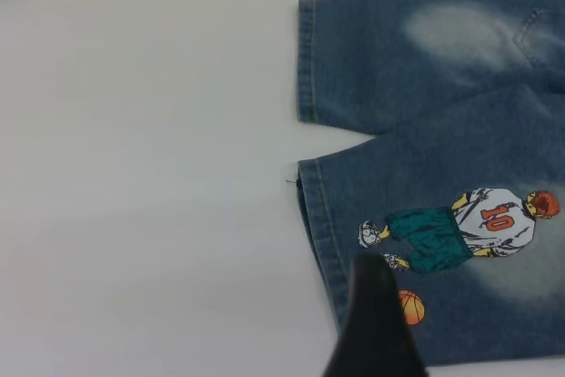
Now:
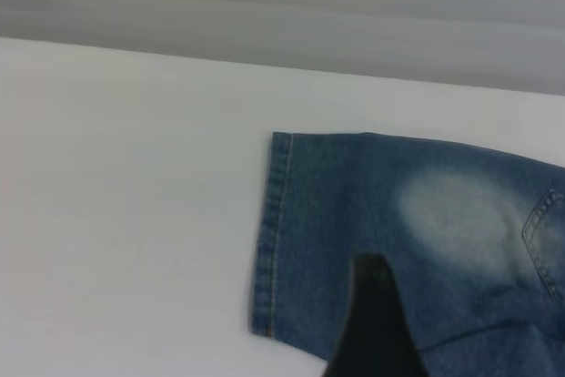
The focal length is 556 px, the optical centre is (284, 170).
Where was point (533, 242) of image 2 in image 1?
[521, 40]
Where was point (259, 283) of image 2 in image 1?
[302, 90]
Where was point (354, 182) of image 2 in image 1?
[367, 21]
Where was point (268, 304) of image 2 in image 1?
[310, 100]
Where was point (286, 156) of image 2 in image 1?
[311, 13]
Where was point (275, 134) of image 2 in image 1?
[300, 1]
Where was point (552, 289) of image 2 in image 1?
[539, 64]
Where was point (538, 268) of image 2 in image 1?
[529, 58]
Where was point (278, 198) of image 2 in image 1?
[309, 41]
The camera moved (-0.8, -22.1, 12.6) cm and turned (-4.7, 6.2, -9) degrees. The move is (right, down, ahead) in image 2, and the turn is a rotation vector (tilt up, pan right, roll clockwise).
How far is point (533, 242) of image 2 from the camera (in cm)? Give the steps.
Match in image 1: (521, 40)
Lens distortion: small
With the camera's turn undone = (521, 40) rotated by (4.7, -6.2, 9) degrees = (477, 31)
Parallax in y = 31 - 242 = -211 px
Pixels from centre = 31 - 170 = -139 px
Depth = (focal length * move down - pixels from centre * move ahead) / parallax = (556 * (-22.1) - (-139) * 12.6) / (-211) = (-12287.6 - (-1751.4)) / (-211) = -10536.2 / (-211) = 49.9 cm
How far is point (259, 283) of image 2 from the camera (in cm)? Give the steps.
Match in image 1: (302, 90)
Lens distortion: small
With the camera's turn undone = (302, 90) rotated by (4.7, -6.2, 9) degrees = (258, 42)
Parallax in y = 42 - 283 = -241 px
Pixels from centre = 42 - 170 = -128 px
Depth = (focal length * move down - pixels from centre * move ahead) / parallax = (556 * (-22.1) - (-128) * 12.6) / (-241) = (-12287.6 - (-1612.8)) / (-241) = -10674.8 / (-241) = 44.3 cm
